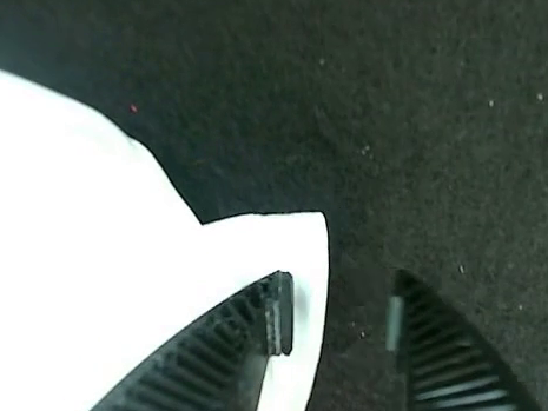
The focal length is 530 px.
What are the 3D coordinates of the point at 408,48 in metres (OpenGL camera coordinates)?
(0.028, 0.033, -0.110)

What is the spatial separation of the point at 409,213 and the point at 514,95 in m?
0.04

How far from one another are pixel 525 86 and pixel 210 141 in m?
0.07

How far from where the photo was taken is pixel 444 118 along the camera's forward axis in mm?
114

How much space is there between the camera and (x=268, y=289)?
0.13 metres

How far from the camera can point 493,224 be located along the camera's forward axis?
0.12 meters

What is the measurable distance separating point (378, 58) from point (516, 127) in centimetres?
3.4

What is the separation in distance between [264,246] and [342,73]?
4.5 centimetres

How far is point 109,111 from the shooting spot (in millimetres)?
124

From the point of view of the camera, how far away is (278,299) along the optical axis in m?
0.12

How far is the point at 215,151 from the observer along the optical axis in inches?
4.88

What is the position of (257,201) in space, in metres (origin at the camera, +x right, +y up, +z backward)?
(-0.004, 0.001, -0.128)

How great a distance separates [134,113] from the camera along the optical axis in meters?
0.12

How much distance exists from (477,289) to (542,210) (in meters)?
0.03

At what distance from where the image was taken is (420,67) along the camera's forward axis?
0.11 meters

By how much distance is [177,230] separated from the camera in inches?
5.14

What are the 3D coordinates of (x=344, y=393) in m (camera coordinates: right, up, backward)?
(0.020, -0.054, -0.149)

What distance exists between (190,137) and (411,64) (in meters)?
0.05
